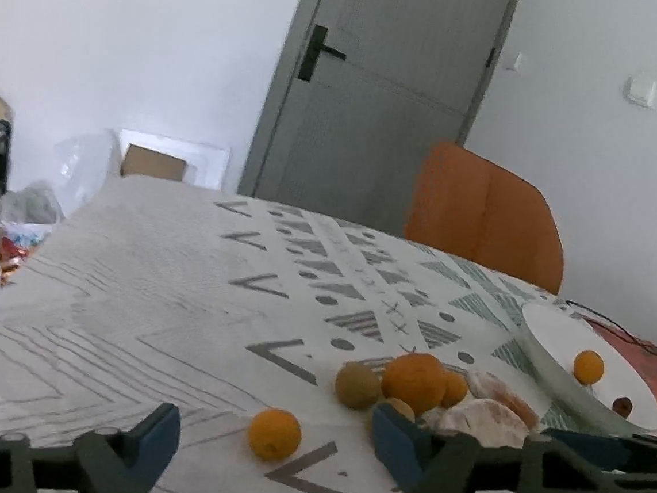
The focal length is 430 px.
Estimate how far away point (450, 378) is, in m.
0.261
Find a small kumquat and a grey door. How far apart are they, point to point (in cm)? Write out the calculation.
Small kumquat: pixel (275, 434), depth ≈ 18.0 cm
Grey door: pixel (392, 58), depth ≈ 142.0 cm
Difference across the image ≈ 111.9 cm
Depth difference = 142.0 − 18.0 = 124.0 cm
Total distance = √(difference across the image² + depth difference²) = √(111.9² + 124.0²) = 167.0 cm
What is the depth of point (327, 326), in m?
0.294
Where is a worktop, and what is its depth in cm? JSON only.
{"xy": [145, 294], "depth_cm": 26.0}
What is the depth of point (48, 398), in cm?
16.8
